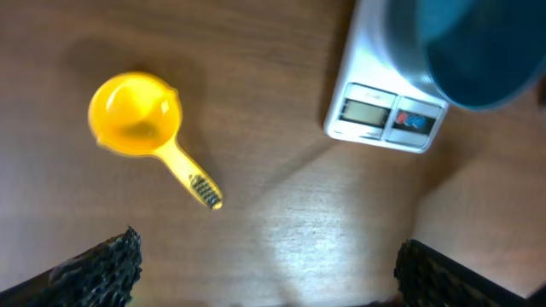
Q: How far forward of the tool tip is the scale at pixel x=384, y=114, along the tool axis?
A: About 9.1 in
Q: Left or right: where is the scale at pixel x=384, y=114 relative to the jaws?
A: Right
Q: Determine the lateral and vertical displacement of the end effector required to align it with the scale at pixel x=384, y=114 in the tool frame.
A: 5.0 in right and 1.0 in down
